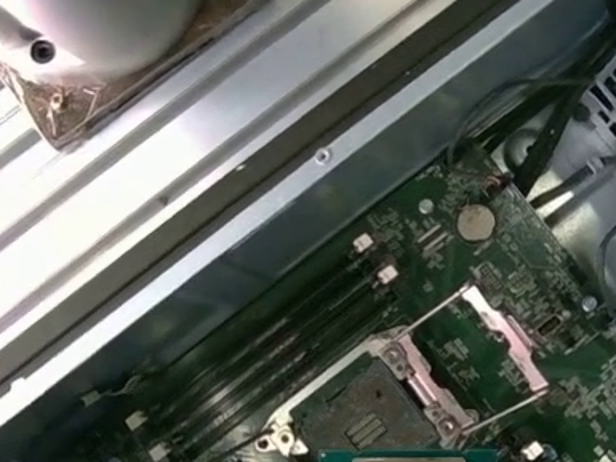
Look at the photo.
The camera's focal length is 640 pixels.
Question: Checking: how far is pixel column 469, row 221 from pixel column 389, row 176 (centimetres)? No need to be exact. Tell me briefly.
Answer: They're about 5 cm apart.

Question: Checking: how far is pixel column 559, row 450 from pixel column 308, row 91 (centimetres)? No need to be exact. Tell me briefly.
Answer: They're about 24 cm apart.

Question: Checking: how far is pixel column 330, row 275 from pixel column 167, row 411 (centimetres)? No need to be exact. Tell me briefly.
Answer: They're about 11 cm apart.

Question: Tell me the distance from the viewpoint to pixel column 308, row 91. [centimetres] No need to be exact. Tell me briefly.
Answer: Depth: 38 cm.

